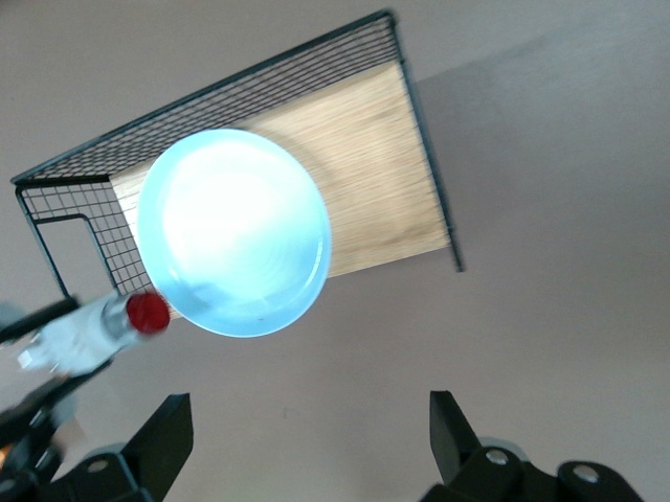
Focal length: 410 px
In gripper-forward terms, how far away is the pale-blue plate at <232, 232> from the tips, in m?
0.213m
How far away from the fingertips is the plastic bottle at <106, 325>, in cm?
22.4cm
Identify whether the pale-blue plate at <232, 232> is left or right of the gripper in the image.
Left
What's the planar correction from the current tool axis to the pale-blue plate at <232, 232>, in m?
Left 0.082m / up 0.054m
